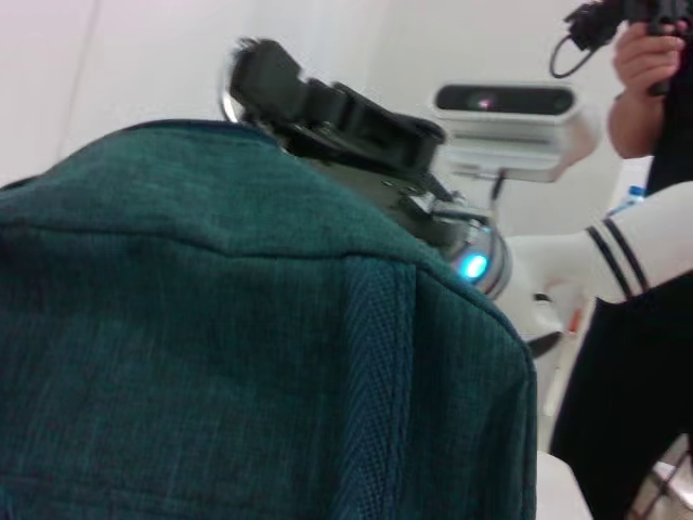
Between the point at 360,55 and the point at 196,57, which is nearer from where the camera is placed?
the point at 196,57

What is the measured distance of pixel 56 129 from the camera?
0.61 m

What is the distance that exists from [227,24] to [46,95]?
1.097 feet

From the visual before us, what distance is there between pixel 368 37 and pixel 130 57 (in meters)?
0.89

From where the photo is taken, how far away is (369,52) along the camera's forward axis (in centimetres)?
152.3

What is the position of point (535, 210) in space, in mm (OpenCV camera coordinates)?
(462, -125, 1566)

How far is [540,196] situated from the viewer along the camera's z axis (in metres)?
1.57

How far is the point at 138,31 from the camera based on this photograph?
2.232ft

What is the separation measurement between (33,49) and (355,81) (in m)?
1.01

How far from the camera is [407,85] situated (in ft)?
5.12

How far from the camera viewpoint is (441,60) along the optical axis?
1550 mm

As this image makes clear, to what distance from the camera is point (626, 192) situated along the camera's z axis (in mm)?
1587

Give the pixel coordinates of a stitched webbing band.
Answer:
(373, 389)

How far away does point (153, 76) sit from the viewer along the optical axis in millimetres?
732

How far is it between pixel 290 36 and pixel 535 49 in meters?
0.73

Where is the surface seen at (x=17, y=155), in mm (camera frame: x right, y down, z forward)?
(-278, -93, 575)
